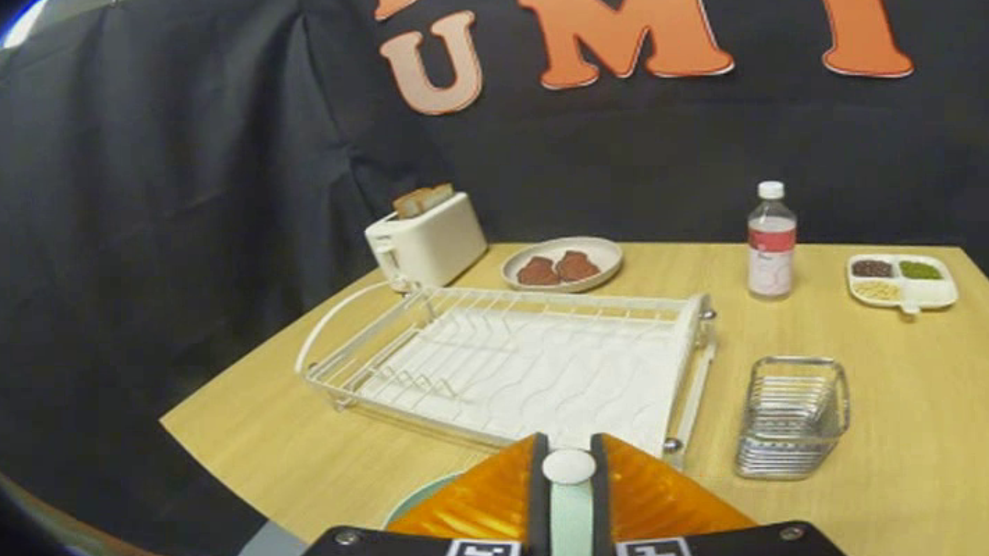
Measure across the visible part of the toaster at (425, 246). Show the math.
Physical size ≈ 22.1 cm
Edge pixels: (379, 264), (479, 226)
Apparent size = √((479 − 379)² + (264 − 226)²) = 107 px
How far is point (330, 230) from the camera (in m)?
1.024
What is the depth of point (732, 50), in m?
0.592
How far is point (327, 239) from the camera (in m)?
1.023
